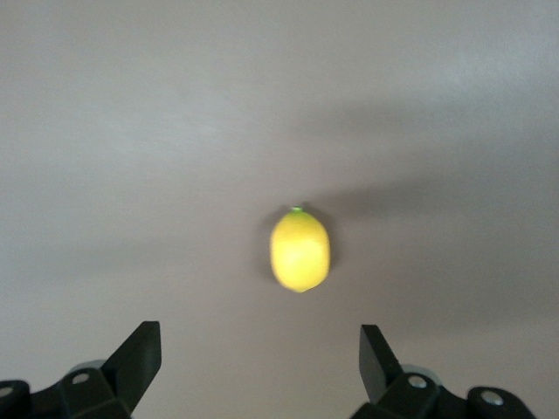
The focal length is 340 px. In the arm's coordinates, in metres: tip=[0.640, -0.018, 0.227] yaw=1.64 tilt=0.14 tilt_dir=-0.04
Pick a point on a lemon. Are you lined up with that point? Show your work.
Lemon: at (300, 243)
Spot straight below the gripper: (275, 227)
Offset right in the image ~ 0.026 m
Offset up in the image ~ -0.012 m
Image right, in the arm's axes = (cos(yaw), sin(yaw)) = (cos(1.64), sin(1.64)) = (-0.069, 0.998)
Image up, in the arm's axes = (-sin(yaw), cos(yaw)) = (-0.998, -0.069)
Move = offset right * image right + offset up * image up = 0.026 * (-0.069, 0.998) + (-0.012) * (-0.998, -0.069) = (0.010, 0.027) m
New position = tip + move = (0.640, -0.018) + (0.010, 0.027) = (0.650, 0.009) m
Distance to move = sqrt(0.010**2 + 0.027**2) = 0.029 m
Lined up (within 0.02 m)? 0.029 >= 0.02, so no
